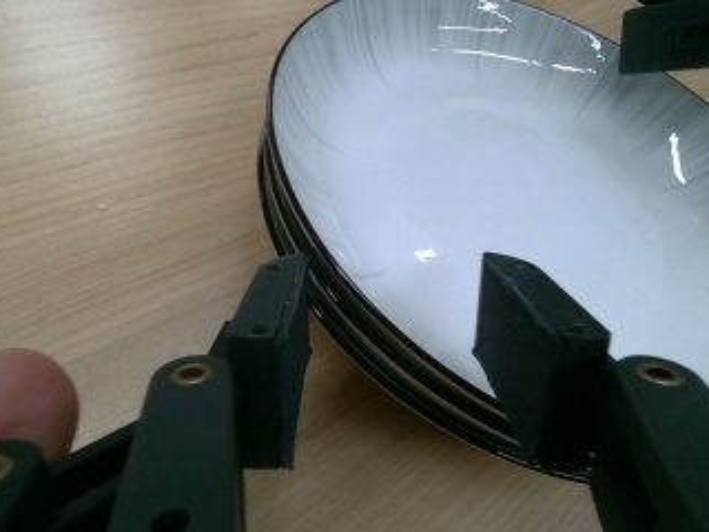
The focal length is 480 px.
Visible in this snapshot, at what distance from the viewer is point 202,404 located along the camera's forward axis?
0.06m

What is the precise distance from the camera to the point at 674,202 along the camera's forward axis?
7.49 inches

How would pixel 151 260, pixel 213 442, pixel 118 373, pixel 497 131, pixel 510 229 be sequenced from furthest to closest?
pixel 497 131
pixel 510 229
pixel 151 260
pixel 118 373
pixel 213 442

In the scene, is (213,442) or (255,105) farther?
(255,105)

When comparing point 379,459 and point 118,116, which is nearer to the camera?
point 379,459

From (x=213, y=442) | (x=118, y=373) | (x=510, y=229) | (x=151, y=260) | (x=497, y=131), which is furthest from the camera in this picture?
(x=497, y=131)

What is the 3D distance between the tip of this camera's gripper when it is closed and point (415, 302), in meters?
0.03

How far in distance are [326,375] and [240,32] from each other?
0.561 feet

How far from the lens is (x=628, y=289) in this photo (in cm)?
16.9

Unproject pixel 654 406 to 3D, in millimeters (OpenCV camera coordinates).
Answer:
(37, 17, 59)

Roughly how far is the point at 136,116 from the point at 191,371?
14.1 cm

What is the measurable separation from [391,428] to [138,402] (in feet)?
0.22

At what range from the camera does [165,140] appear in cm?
17.3

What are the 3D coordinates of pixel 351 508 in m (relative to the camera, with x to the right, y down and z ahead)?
(-0.001, 0.061, 0.120)

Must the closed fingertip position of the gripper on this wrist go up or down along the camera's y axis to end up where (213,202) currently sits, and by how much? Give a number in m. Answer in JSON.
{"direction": "up", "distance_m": 0.029}

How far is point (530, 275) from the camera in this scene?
3.36 inches

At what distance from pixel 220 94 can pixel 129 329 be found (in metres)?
0.11

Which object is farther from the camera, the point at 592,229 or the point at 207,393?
the point at 592,229

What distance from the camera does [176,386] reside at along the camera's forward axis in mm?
64

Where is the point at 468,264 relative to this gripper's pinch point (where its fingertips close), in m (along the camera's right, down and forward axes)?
(0.028, -0.008, 0.043)

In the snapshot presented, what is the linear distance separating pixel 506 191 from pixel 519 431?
0.12m

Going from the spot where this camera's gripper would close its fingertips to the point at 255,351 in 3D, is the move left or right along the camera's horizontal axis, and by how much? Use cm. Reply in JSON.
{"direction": "left", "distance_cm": 2.3}

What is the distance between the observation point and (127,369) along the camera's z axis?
125 mm

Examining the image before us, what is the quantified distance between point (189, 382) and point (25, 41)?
187 mm

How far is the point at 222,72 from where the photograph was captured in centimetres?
20.3

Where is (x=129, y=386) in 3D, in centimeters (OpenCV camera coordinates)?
(-5.8, 3.1, 12.3)

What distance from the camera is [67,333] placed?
0.413 ft
